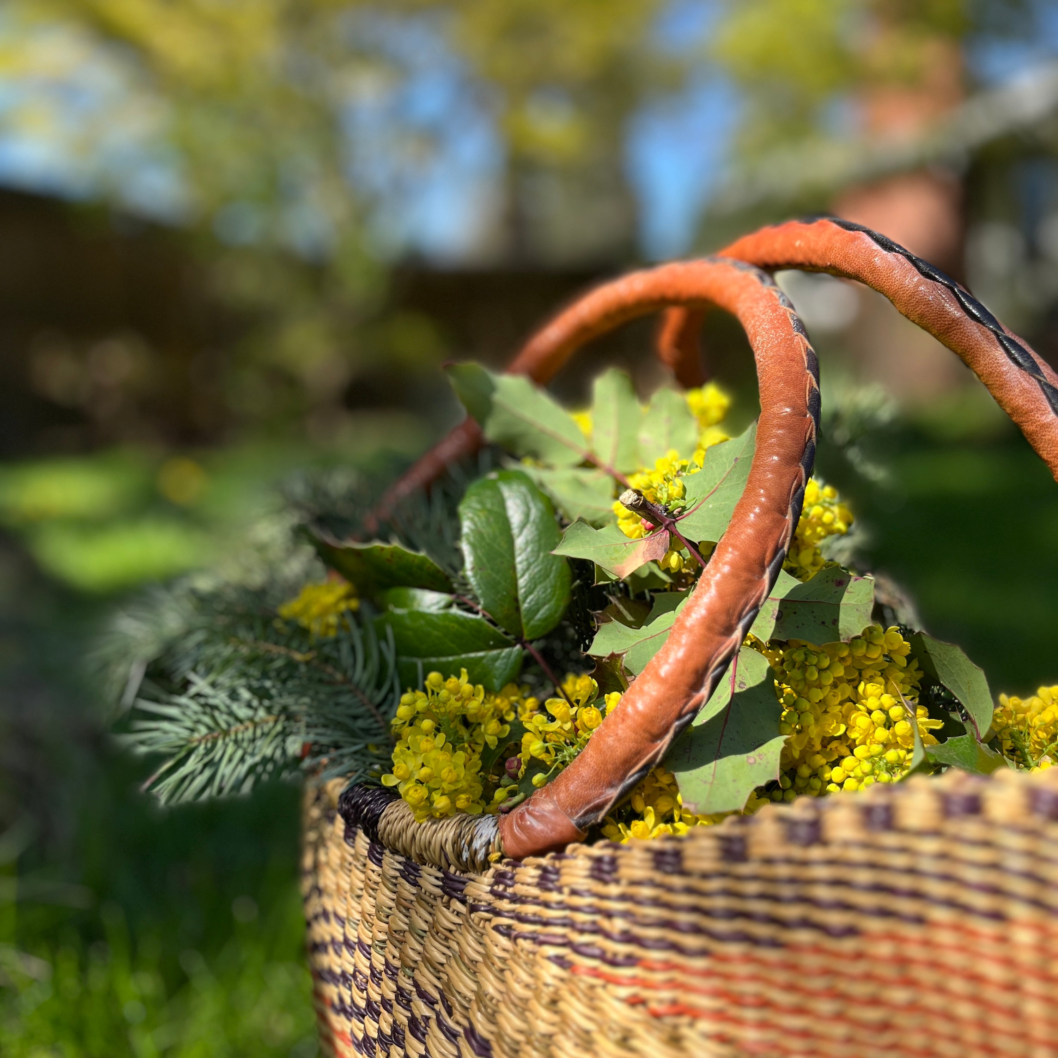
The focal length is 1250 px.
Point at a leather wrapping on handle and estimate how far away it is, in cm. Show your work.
Pixel: (728, 563)
Edges: (576, 838), (753, 271)
Apparent size = sqrt((753 - 576)**2 + (838 - 271)**2) = 594 px
Real size ~ 19.0 cm
Distance = focal length * real size / apparent size = 1250 * 19.0 / 594 = 40.0 cm
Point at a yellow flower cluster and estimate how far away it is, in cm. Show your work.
Pixel: (846, 713)
Edges: (791, 800), (889, 628)
Apparent size = sqrt((889 - 791)**2 + (800 - 628)**2) = 198 px
Real size ~ 6.9 cm
Distance = focal length * real size / apparent size = 1250 * 6.9 / 198 = 43.6 cm
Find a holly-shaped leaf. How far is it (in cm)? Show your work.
Pixel: (514, 554)
Edges: (491, 474), (537, 637)
Apparent size = sqrt((537 - 491)**2 + (637 - 474)**2) = 169 px
Real size ~ 6.8 cm
Distance = focal length * real size / apparent size = 1250 * 6.8 / 169 = 50.3 cm
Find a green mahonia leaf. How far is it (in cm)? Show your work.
Pixel: (730, 740)
Edges: (698, 814), (764, 657)
Apparent size = sqrt((764 - 698)**2 + (814 - 657)**2) = 170 px
Real size ~ 5.6 cm
Distance = focal length * real size / apparent size = 1250 * 5.6 / 170 = 41.2 cm
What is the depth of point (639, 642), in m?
0.438
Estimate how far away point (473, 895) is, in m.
0.408
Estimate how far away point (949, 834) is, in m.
0.341
